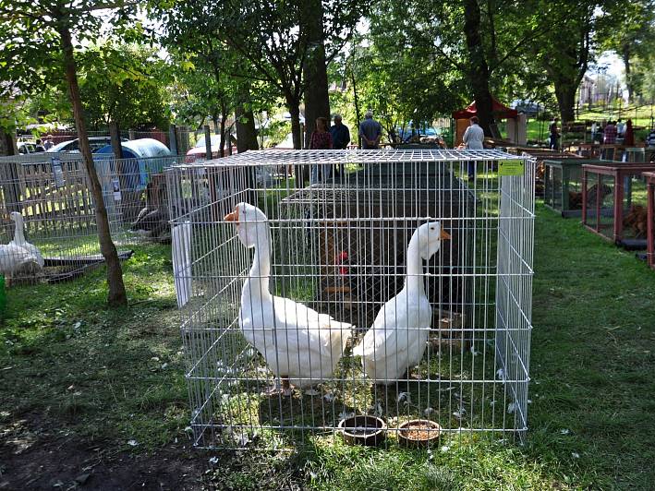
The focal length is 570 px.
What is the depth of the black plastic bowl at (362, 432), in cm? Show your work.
Opposite edges: (338, 427), (386, 431)
Actual size ≈ 30.6 cm
Apparent size = √((386 - 338)² + (431 - 427)²) = 48 px
Depth = focal length · actual size / apparent size = 570 · 30.6 / 48 = 363.4 cm
